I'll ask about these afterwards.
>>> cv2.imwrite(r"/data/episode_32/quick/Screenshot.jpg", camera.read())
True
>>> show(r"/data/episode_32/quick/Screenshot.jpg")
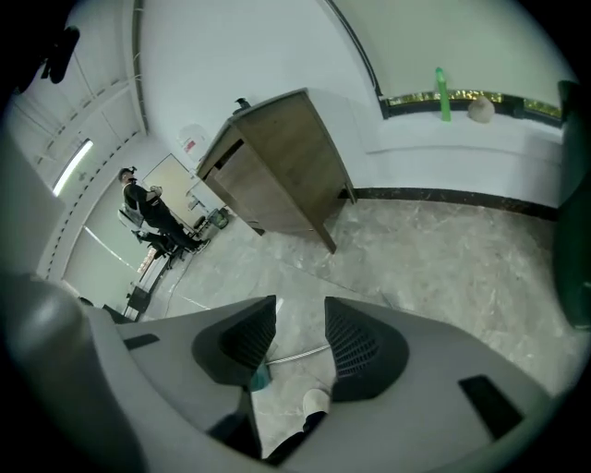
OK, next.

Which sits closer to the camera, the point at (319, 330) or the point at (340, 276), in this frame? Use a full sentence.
Between the point at (319, 330) and the point at (340, 276), the lens is nearest to the point at (319, 330).

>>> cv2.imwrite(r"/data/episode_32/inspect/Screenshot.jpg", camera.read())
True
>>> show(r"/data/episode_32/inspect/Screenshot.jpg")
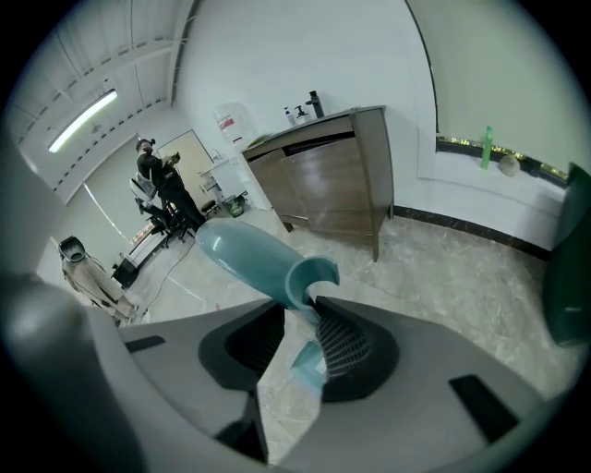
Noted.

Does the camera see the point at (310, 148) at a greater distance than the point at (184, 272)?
No.

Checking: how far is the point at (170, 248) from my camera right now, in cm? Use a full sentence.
Looking through the camera, the point at (170, 248) is about 224.2 cm away.

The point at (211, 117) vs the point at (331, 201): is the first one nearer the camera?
No.

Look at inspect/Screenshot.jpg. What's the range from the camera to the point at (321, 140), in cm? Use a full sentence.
The estimated depth of the point at (321, 140) from the camera is 50.7 cm.

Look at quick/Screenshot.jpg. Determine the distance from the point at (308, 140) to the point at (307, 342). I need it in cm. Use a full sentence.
The distance from the point at (308, 140) to the point at (307, 342) is 92.3 cm.

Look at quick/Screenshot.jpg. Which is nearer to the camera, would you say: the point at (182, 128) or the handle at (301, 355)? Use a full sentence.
For the point at (182, 128) versus the handle at (301, 355), closer to the camera is the handle at (301, 355).

